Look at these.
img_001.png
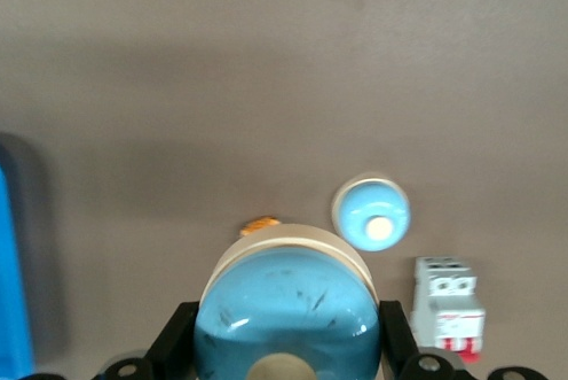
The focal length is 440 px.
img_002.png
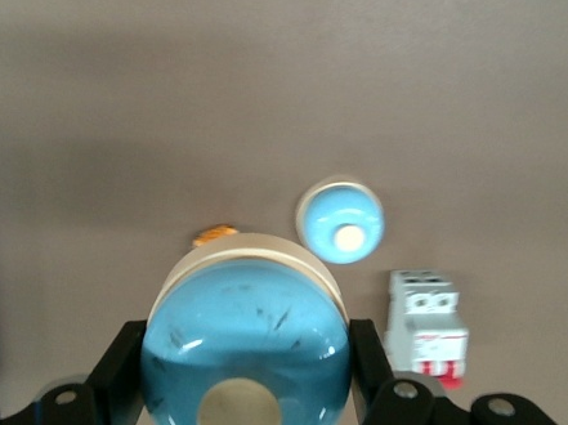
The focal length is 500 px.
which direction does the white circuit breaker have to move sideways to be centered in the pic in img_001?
left
